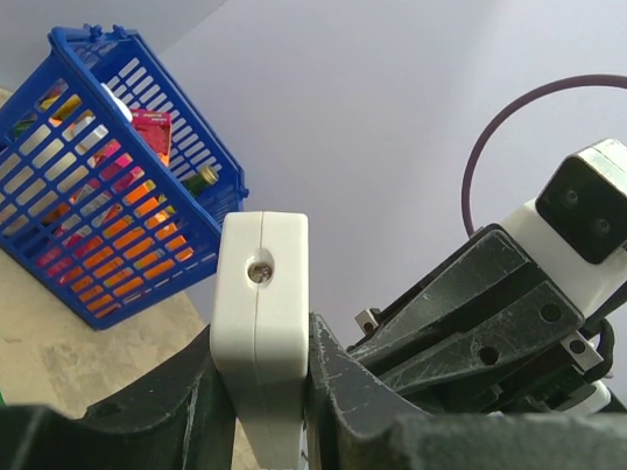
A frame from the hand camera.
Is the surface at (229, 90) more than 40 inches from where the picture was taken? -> No.
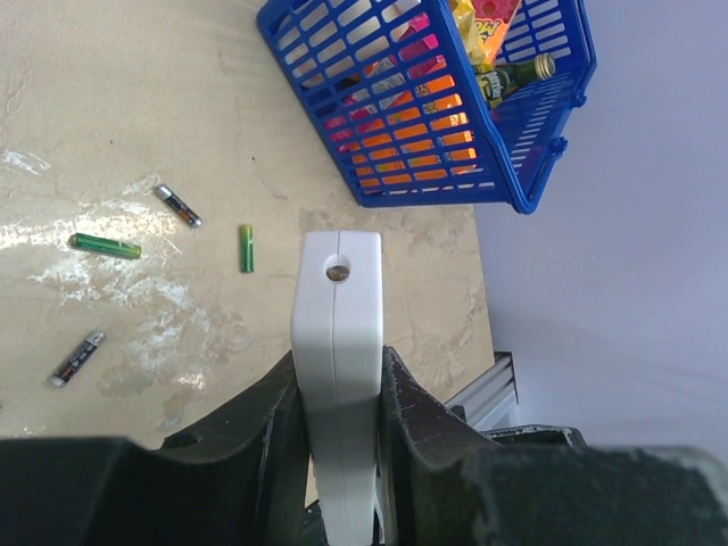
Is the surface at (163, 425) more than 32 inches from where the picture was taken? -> No.
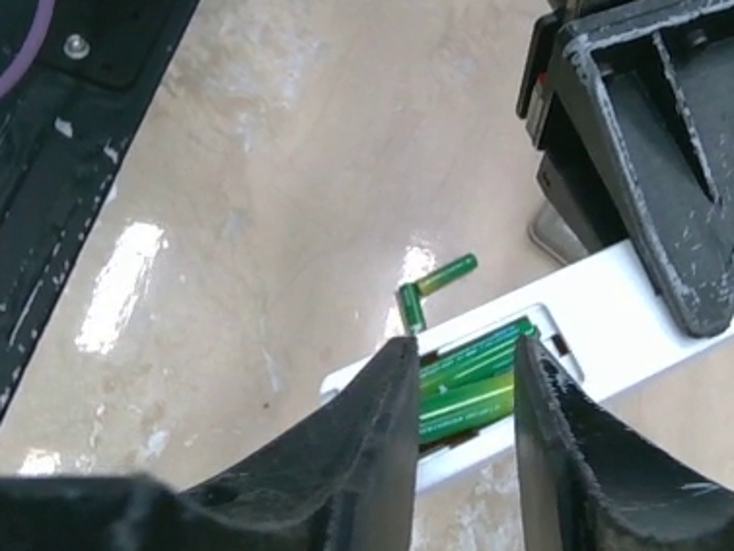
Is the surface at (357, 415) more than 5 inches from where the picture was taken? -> No.
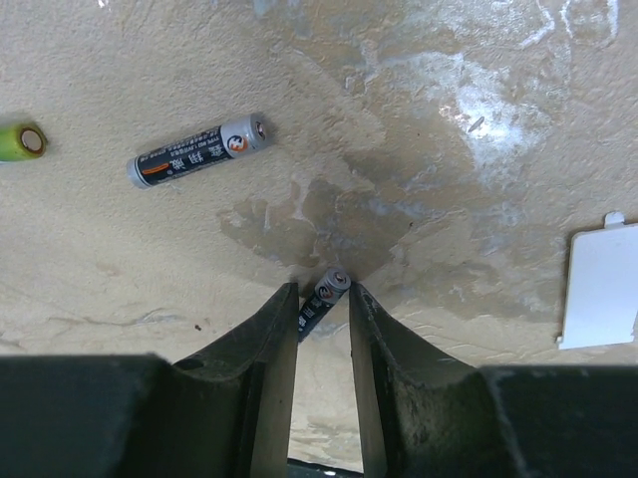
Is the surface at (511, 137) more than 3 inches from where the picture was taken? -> Yes.
